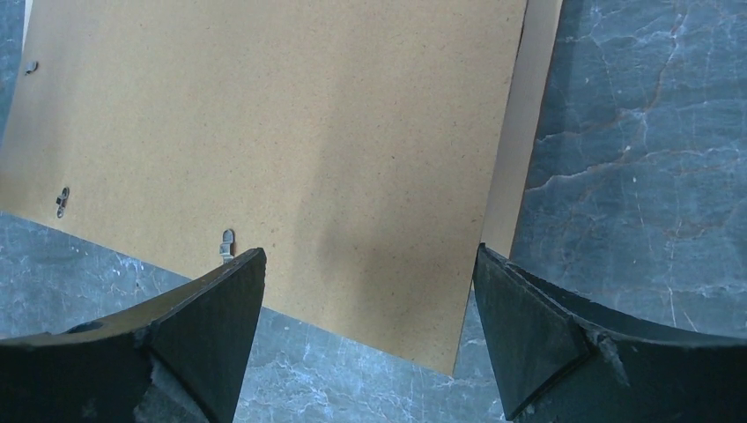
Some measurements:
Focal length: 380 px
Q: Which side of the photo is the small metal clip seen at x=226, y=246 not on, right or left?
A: right
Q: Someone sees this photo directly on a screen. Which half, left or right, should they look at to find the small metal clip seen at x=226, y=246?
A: left
